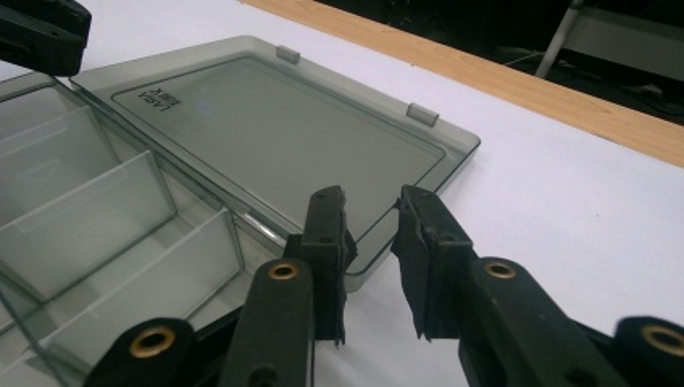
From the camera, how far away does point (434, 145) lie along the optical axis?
218 millimetres

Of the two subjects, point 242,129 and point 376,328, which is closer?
point 376,328

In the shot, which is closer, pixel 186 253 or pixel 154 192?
pixel 186 253

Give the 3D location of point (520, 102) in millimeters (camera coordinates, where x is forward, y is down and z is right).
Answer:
(301, -78, 154)

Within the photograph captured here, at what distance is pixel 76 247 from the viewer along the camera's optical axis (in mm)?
138

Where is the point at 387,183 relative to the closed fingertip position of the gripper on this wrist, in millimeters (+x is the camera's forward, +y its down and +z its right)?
(84, -12, 17)

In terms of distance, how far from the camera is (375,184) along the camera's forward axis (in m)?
0.195

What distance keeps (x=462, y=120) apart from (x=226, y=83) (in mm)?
169

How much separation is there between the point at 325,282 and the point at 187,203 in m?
0.111

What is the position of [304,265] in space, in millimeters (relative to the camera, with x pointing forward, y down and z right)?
(70, 14, -7)

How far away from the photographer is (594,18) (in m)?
1.240

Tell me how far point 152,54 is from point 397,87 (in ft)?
0.655

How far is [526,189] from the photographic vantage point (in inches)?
7.94

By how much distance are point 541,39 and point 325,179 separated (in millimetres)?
1885

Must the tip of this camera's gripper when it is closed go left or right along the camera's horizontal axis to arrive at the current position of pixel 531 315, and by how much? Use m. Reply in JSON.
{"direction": "right", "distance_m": 0.021}

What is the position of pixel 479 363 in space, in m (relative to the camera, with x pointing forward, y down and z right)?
(0.063, 0.031, 0.025)

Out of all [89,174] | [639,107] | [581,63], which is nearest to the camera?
[89,174]

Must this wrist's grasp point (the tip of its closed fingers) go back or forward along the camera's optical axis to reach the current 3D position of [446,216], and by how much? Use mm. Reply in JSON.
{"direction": "back", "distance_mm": 29}

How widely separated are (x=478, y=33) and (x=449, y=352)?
1.623 metres

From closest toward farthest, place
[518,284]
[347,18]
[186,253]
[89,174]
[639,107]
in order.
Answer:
[518,284] → [186,253] → [89,174] → [347,18] → [639,107]

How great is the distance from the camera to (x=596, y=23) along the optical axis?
1.244 metres

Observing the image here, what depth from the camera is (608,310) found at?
154 millimetres

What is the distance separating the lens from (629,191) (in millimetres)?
205

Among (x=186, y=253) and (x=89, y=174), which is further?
(x=89, y=174)

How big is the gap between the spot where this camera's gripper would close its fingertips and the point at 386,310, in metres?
0.057

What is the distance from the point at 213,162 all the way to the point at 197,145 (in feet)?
0.056

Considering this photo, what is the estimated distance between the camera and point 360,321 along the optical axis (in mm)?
145
